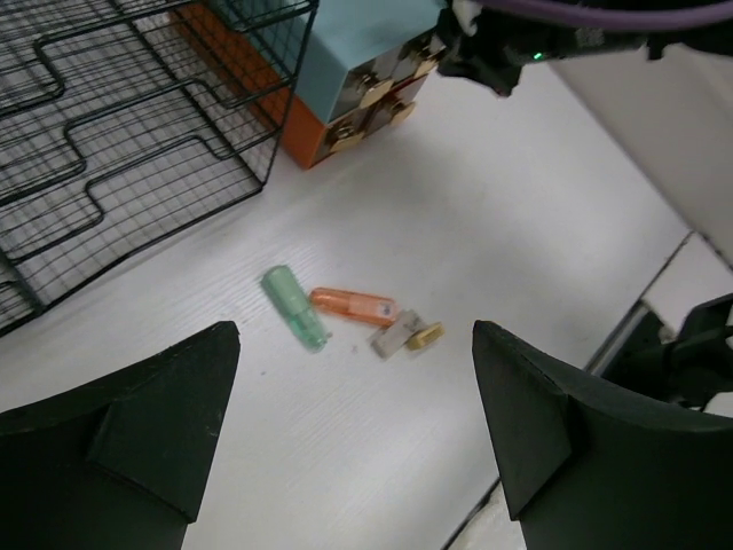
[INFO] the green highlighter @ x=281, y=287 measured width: 1.1 inches
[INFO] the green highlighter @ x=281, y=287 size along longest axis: 3.3 inches
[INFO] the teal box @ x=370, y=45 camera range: 14.5 inches
